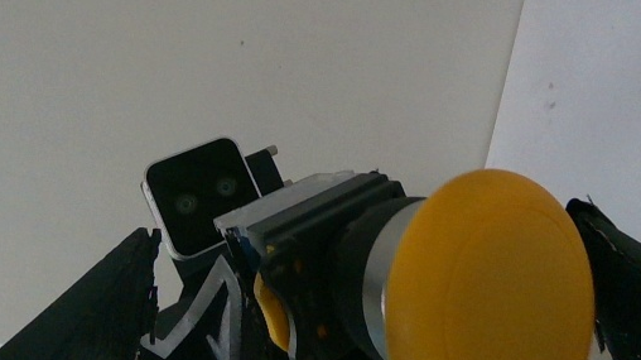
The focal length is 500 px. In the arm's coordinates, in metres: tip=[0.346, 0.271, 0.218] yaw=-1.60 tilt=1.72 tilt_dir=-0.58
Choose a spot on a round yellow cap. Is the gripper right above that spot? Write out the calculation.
Round yellow cap: pixel (490, 300)
Spot straight below the gripper: (348, 233)
Offset right in the picture ≈ 0.001 m
Offset up in the picture ≈ -0.031 m
Picture right, in the arm's axes = (cos(yaw), sin(yaw)) = (cos(-1.60), sin(-1.60)) = (-0.029, -1.000)
Picture up, in the arm's axes = (-sin(yaw), cos(yaw)) = (1.000, -0.029)
Move = offset right · picture right + offset up · picture up = 0.001 · (-0.029, -1.000) + (-0.031) · (1.000, -0.029) = (-0.031, 0.000) m
New position = tip + move = (0.346, 0.271) + (-0.031, 0.000) = (0.315, 0.271) m
Distance to move = √((-0.031)² + 0.000²) = 0.031 m
Lined up (within 0.02 m)? 0.031 ≥ 0.02, so no
